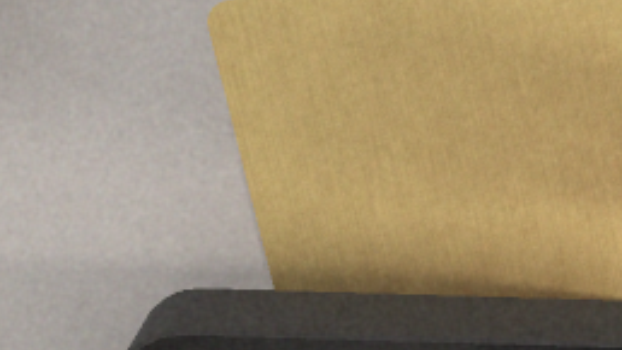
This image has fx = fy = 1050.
Looking through the camera, the point at 25,182 is about 17.1 inches away.
From where the picture was taken, the point at 75,39 is about 17.0 inches away.
In this image, the depth of the point at 454,146 is roughly 17.3 inches.
Looking through the camera, the point at 601,73 is about 17.3 inches away.
The distance of the point at 454,146 from the point at 75,39 is about 6.4 inches.
The depth at the point at 20,160 is 17.1 inches.
The point at 283,208 lies at roughly 17.3 inches from the camera.
The depth at the point at 505,155 is 17.3 inches.
